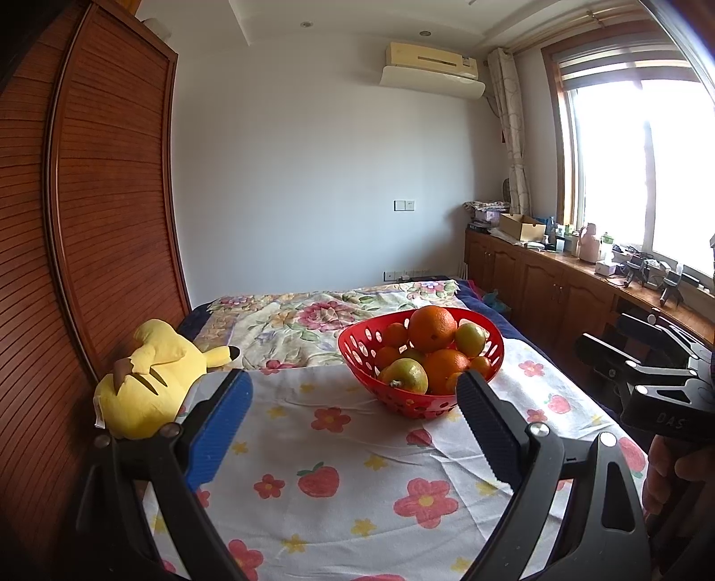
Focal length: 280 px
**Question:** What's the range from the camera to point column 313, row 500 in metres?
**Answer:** About 0.23 meters

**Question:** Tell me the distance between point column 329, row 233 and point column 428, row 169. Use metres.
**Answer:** About 0.96 meters

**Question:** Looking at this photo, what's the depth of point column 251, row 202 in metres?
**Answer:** About 1.91 meters

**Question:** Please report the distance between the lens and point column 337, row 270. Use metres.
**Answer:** About 2.21 meters

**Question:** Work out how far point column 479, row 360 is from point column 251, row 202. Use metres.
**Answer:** About 2.02 meters

